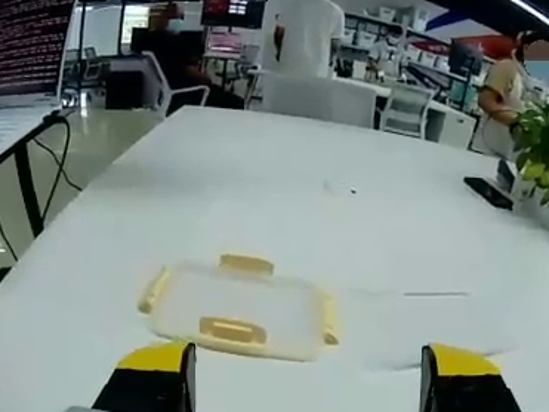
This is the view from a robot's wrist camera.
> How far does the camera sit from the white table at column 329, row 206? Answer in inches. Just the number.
21.1
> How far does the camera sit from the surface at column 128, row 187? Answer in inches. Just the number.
20.0
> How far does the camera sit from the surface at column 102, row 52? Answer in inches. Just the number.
159.2
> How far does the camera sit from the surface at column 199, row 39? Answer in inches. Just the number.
127.4
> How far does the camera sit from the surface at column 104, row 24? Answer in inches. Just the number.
151.4
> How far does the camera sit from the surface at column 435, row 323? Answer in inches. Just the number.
12.4
